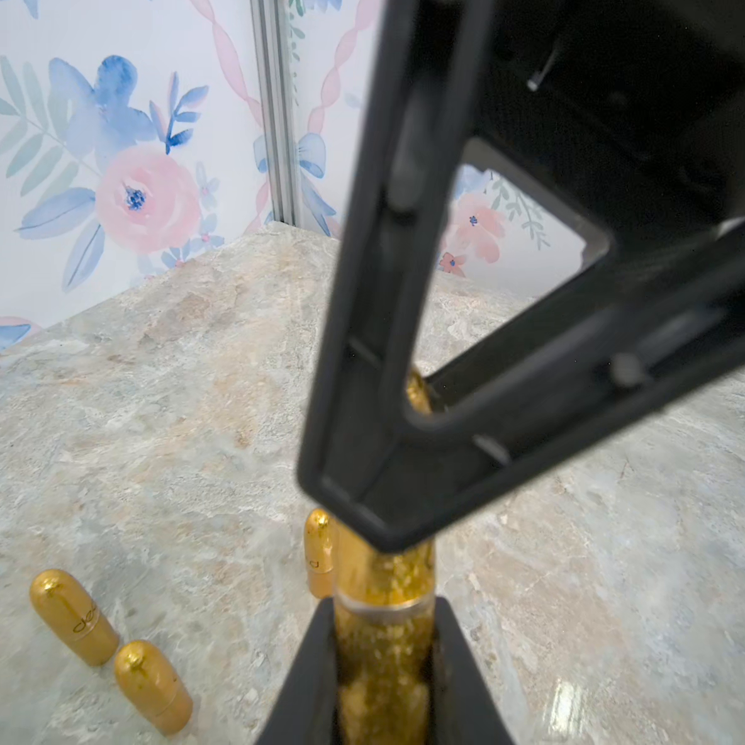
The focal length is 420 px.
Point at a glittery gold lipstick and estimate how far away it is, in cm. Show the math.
Pixel: (381, 670)
Edges: (336, 634), (433, 631)
Span in pixels = sqrt((433 - 336)^2 + (634 - 631)^2) = 97 px
Physical span: about 1.7 cm
Depth = focal length * physical span / span in pixels = 420 * 1.7 / 97 = 7.4 cm
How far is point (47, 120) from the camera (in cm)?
42.5
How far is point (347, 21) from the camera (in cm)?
54.9
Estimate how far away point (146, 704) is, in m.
0.190
